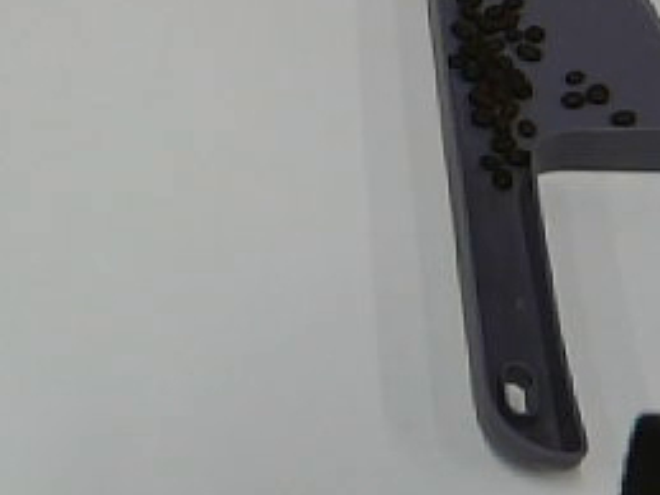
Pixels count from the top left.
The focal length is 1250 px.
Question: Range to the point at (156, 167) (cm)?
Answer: Depth: 41.4 cm.

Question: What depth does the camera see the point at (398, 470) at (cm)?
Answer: 35.5 cm or so.

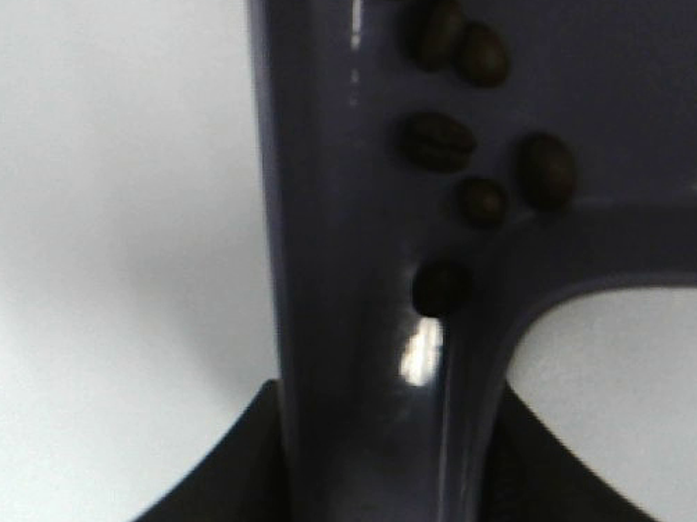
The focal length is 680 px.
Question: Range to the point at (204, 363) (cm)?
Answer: Depth: 14.4 cm.

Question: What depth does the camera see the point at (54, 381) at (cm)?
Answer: 15.2 cm or so.

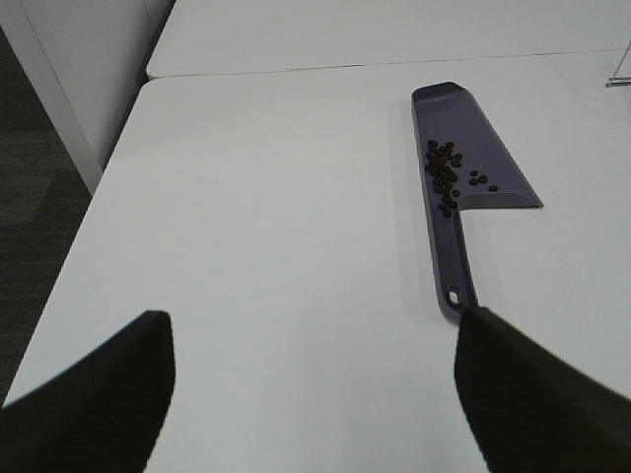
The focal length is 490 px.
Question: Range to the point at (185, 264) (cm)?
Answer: Depth: 38.5 cm.

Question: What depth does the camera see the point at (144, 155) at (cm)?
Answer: 47.7 cm or so.

